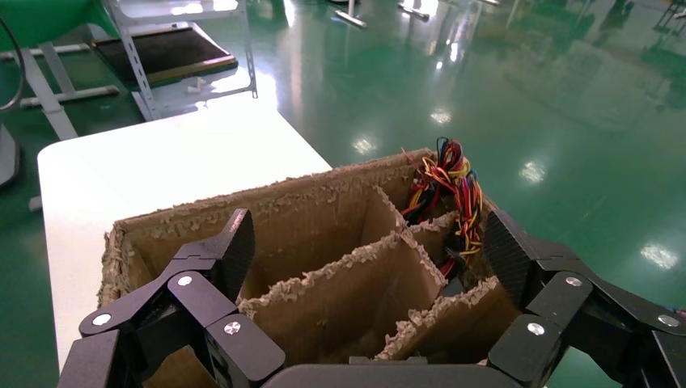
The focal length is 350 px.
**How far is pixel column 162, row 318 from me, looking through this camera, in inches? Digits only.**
3.6

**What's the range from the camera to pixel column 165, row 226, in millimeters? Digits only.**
365

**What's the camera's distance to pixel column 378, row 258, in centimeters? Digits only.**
39.6

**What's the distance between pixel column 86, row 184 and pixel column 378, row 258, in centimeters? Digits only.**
69.6

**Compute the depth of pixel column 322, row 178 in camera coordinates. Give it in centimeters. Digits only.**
42.5

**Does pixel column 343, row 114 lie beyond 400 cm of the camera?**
no

